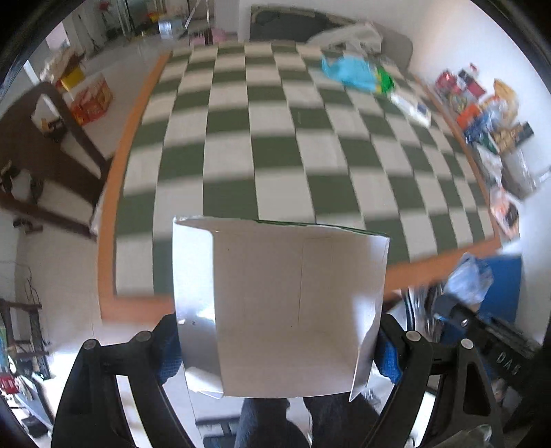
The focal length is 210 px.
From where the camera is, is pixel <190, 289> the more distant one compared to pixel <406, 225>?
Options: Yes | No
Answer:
No
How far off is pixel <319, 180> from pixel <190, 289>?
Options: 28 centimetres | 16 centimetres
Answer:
28 centimetres
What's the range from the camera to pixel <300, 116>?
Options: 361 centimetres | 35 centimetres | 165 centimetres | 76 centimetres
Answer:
35 centimetres
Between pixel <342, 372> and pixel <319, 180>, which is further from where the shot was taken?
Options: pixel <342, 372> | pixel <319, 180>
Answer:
pixel <319, 180>
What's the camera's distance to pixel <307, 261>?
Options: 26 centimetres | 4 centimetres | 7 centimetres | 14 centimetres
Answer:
7 centimetres
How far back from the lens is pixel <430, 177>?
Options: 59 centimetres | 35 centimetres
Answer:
35 centimetres
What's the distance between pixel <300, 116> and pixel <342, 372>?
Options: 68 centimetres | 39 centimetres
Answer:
39 centimetres
